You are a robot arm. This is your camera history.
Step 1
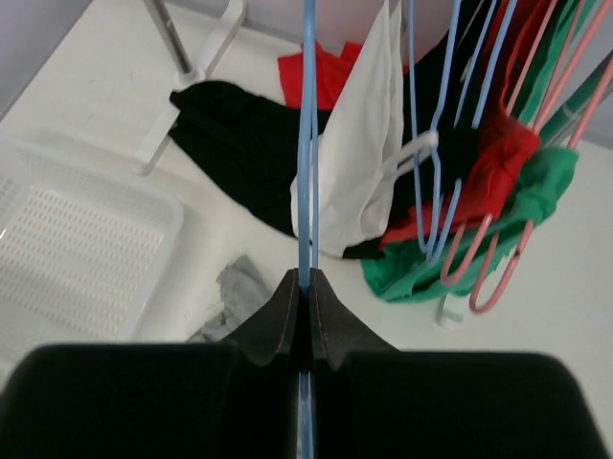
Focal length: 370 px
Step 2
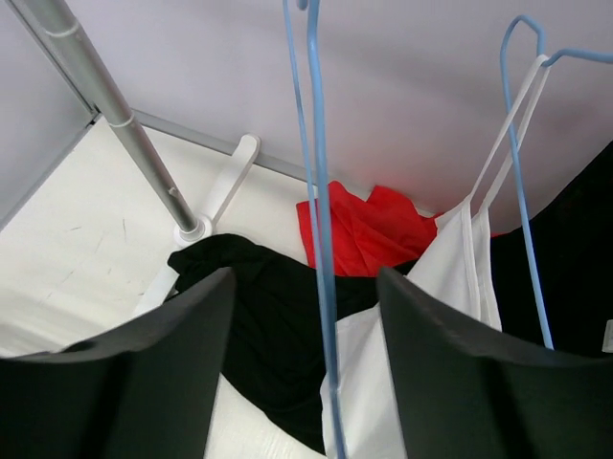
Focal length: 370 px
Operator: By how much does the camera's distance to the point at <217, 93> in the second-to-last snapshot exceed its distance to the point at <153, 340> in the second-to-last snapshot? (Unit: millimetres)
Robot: Looks like 85 millimeters.
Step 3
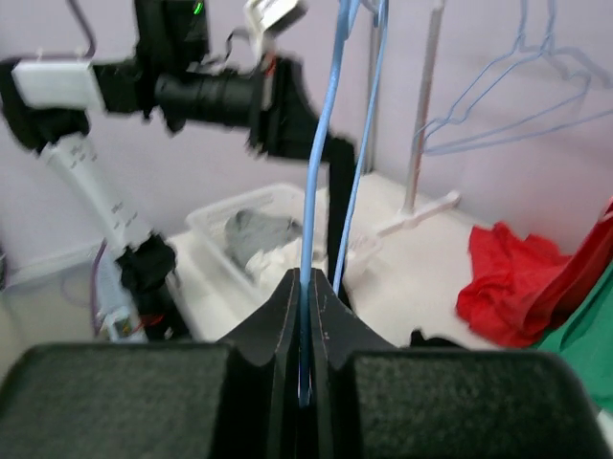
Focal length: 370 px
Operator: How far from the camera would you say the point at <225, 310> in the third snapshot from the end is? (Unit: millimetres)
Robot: Roughly 530 millimeters.
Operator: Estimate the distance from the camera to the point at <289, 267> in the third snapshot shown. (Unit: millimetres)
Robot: It's about 688 millimeters away.
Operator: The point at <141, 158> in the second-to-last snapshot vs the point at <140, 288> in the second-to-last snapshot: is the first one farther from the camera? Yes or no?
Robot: No
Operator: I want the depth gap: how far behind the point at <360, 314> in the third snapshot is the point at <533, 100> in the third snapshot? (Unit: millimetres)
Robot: 101 millimeters farther.
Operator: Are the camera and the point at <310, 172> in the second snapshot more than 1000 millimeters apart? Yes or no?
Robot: No
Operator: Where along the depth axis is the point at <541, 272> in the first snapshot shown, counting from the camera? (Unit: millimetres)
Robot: It's about 540 millimeters away.
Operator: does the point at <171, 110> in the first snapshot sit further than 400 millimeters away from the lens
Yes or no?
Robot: Yes
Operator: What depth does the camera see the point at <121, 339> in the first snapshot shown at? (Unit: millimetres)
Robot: Looks like 427 millimeters.
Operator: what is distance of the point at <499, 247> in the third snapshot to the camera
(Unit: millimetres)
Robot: Maybe 807 millimeters.
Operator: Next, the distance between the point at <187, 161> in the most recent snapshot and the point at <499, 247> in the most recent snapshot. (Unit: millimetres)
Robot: 746 millimeters
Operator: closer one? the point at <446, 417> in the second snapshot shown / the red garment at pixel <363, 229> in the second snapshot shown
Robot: It's the point at <446, 417> in the second snapshot shown.
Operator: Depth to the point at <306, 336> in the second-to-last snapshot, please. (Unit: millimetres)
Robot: Depth: 471 millimeters.
